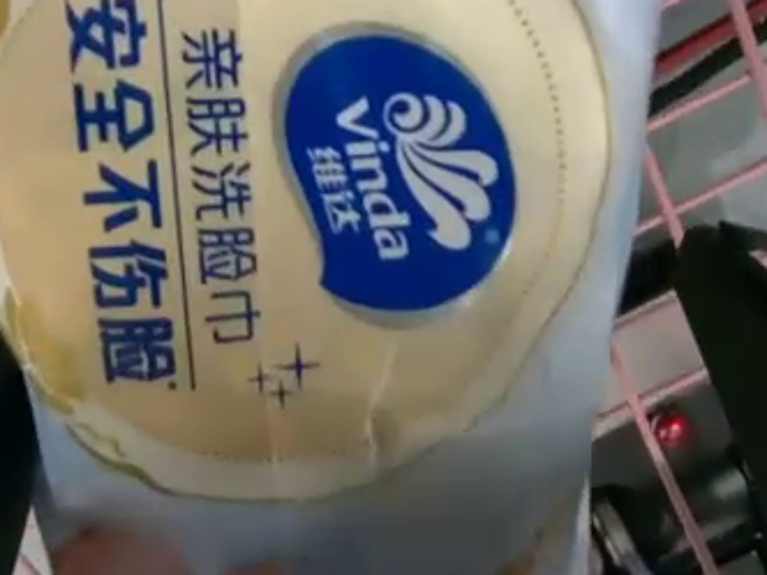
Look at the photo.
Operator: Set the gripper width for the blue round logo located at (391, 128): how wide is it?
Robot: 2.0 centimeters
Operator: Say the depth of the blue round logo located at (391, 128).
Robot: 7.0 centimeters
